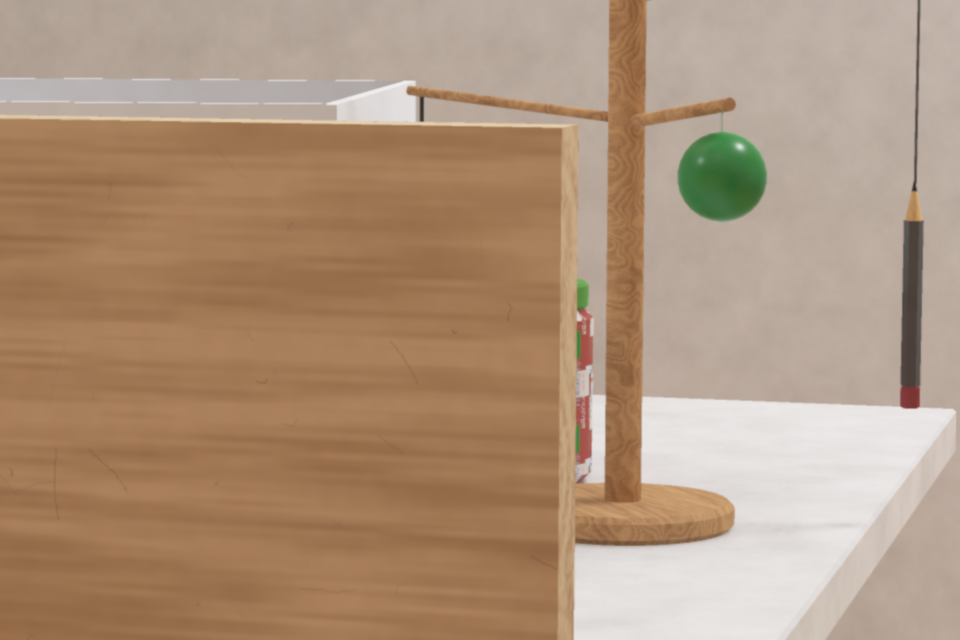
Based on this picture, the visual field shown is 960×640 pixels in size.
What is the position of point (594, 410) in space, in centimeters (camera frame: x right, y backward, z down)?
(7.5, -196.6, 5.9)

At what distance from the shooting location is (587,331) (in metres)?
1.658

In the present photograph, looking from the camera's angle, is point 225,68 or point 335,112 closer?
point 335,112

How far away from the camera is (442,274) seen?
0.808 m

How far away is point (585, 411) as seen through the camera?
1.661m

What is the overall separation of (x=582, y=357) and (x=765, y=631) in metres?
0.392

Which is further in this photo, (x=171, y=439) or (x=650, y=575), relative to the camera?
(x=650, y=575)

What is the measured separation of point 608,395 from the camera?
152.5 cm

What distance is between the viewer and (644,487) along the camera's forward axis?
1574 millimetres

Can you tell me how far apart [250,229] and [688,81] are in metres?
3.161

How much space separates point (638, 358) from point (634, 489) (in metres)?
0.067

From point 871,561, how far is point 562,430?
2.567 ft

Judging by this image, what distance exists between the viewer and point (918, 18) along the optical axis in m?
1.526

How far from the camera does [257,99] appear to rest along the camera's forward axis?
1.762m

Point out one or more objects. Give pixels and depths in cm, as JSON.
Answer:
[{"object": "pencil", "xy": [912, 304], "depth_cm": 153.7}]

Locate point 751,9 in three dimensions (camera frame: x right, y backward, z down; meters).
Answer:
(0.353, -3.904, -0.404)

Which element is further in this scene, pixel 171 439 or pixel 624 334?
pixel 624 334

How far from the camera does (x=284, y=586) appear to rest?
829 mm
